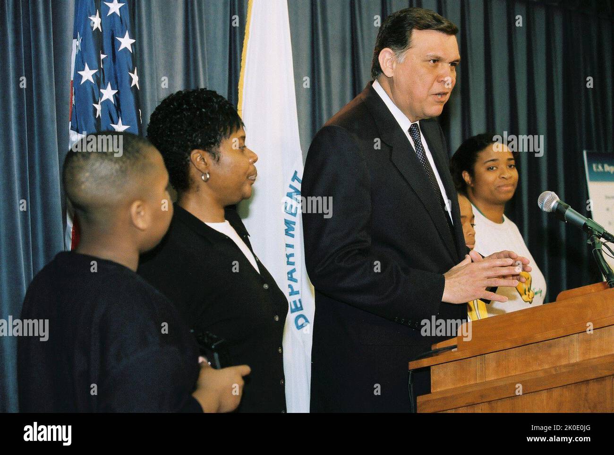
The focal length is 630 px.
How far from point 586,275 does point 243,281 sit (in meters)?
4.21

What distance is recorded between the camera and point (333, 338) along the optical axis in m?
2.38

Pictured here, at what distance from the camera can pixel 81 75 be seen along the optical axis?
3045 mm

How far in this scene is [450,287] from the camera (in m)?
2.15

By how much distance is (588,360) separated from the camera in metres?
1.66

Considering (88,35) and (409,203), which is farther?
(88,35)

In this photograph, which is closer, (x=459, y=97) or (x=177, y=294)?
(x=177, y=294)

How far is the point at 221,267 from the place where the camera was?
2.04m

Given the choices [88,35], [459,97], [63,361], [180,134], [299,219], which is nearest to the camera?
[63,361]

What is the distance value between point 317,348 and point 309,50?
7.51ft

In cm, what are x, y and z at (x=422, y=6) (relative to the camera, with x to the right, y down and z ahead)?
(84, -162, 462)

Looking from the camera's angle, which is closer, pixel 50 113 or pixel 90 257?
pixel 90 257

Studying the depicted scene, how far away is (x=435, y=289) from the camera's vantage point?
7.09ft

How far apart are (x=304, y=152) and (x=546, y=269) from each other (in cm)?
247

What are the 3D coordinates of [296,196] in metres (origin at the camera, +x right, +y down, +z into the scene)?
(-0.06, -0.18, 3.75)

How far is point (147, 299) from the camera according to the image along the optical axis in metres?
1.49

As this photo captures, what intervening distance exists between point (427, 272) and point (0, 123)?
7.14ft

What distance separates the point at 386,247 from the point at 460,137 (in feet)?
9.04

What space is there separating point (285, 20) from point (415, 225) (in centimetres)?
199

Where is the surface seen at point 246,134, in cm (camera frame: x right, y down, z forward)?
(-35, -54, 365)

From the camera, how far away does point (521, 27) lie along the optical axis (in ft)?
16.9

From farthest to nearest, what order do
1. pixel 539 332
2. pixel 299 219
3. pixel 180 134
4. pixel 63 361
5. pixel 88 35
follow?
pixel 299 219 → pixel 88 35 → pixel 180 134 → pixel 539 332 → pixel 63 361

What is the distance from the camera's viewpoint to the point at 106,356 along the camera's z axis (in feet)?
4.64
